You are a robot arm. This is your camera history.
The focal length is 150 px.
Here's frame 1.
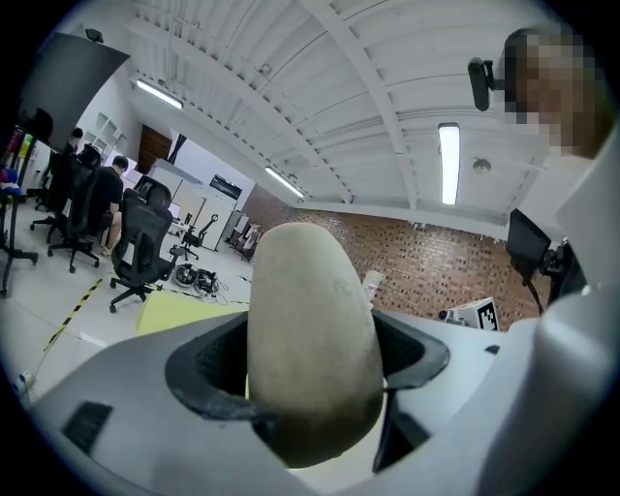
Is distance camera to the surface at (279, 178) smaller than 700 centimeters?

yes

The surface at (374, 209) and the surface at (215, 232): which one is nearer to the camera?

the surface at (374, 209)

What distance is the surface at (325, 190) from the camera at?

roughly 385 centimeters

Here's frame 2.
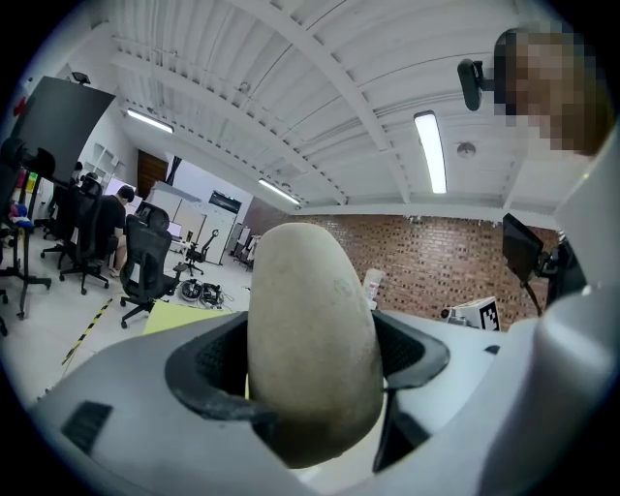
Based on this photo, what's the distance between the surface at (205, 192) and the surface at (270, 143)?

roughly 484 centimeters

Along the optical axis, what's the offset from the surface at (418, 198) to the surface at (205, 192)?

roughly 293 centimeters

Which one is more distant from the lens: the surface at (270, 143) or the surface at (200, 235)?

the surface at (200, 235)

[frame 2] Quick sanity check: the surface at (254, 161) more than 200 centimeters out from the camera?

yes

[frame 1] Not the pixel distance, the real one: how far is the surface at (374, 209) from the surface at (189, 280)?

roughly 354 centimeters

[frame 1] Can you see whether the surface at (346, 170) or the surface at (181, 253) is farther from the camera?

the surface at (346, 170)

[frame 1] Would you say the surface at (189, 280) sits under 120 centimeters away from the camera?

no

